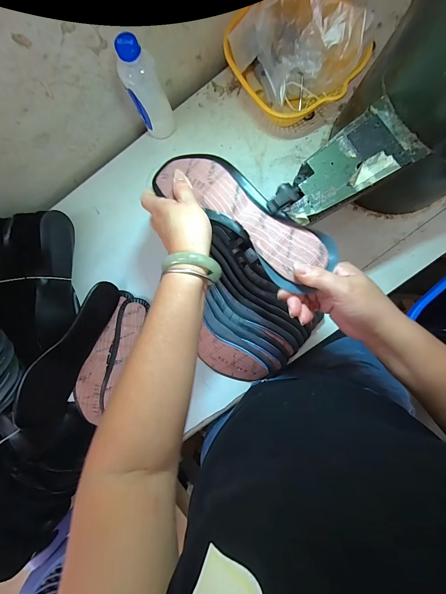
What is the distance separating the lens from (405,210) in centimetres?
50.2

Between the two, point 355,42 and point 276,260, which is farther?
point 355,42

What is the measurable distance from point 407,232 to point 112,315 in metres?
0.561

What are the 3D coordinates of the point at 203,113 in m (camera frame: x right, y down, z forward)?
(-0.038, -0.351, 0.535)

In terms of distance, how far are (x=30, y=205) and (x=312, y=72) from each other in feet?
1.879

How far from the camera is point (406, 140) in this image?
328mm

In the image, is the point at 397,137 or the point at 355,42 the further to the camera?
the point at 355,42

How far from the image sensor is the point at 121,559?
0.188m

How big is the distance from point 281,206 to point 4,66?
374 mm

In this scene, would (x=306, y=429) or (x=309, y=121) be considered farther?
(x=309, y=121)

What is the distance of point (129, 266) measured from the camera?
55.4 centimetres

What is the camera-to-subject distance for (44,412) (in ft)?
1.505

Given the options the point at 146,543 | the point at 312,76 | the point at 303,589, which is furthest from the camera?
the point at 312,76

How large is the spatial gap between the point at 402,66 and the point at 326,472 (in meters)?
0.440

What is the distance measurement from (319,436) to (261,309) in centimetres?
20.7

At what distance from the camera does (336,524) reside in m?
0.262

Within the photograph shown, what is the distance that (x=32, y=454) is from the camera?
45.9 centimetres

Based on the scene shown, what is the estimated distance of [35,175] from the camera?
0.497 meters

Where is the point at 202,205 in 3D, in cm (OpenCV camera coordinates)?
(-2.5, -11.3, 34.7)

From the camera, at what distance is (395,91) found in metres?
0.319

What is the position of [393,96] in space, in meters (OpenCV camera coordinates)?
(0.197, -0.232, 0.323)

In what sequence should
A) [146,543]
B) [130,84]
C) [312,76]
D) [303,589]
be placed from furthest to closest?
[312,76] → [130,84] → [303,589] → [146,543]

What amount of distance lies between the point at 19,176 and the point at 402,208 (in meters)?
0.671
